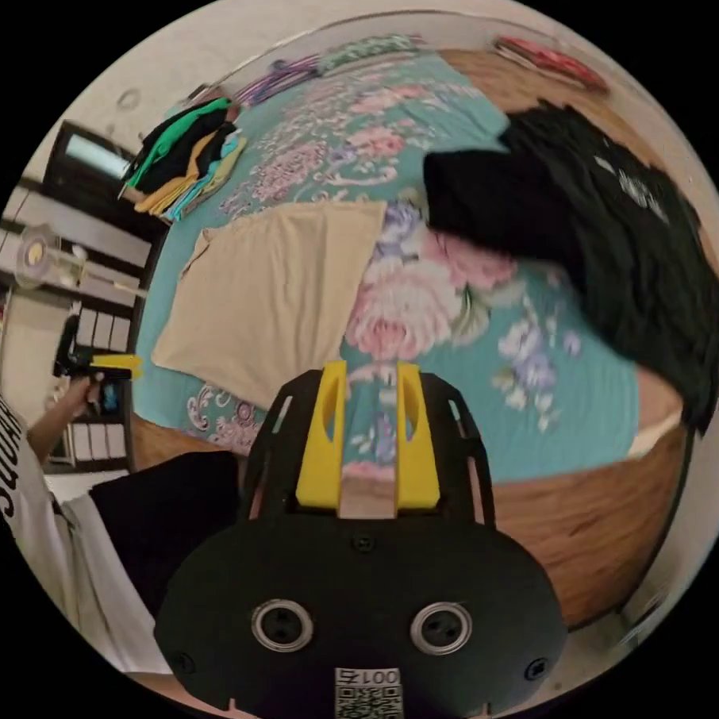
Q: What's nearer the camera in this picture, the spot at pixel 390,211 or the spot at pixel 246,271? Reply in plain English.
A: The spot at pixel 390,211 is nearer the lens.
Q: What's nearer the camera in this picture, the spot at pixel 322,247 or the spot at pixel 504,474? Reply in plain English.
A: The spot at pixel 504,474 is nearer the lens.
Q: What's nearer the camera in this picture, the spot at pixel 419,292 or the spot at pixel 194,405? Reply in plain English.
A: The spot at pixel 419,292 is nearer the lens.
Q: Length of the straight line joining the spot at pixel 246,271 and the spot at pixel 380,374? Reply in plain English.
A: Best guess: 318 mm.
